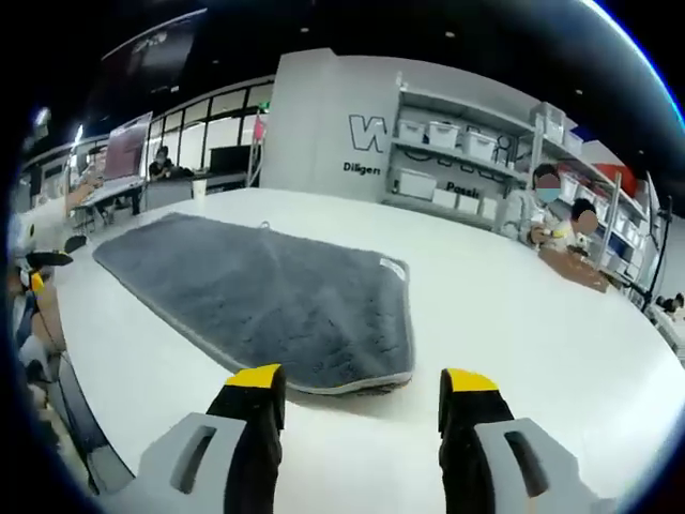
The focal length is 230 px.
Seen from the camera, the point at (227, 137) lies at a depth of 321 centimetres.
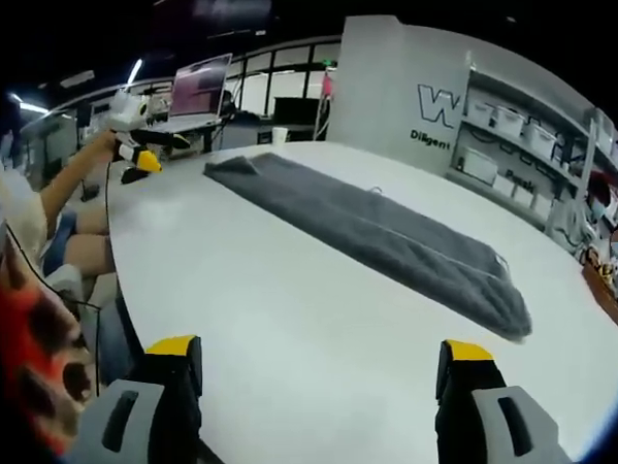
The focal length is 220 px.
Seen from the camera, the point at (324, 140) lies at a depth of 292 centimetres.
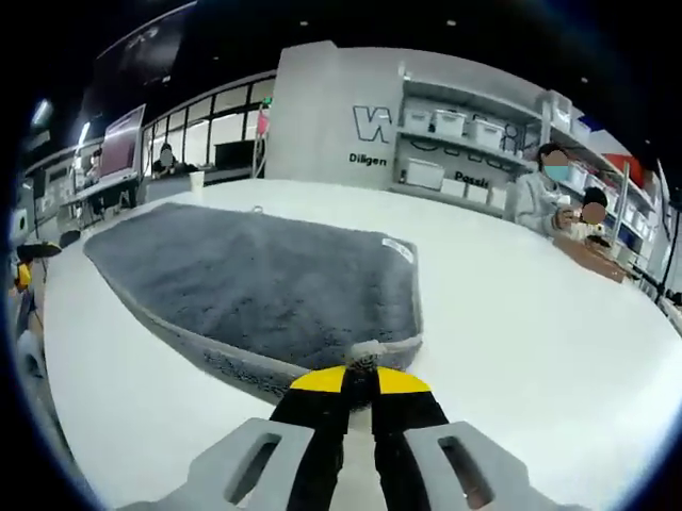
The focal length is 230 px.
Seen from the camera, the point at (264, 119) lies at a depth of 227 centimetres.
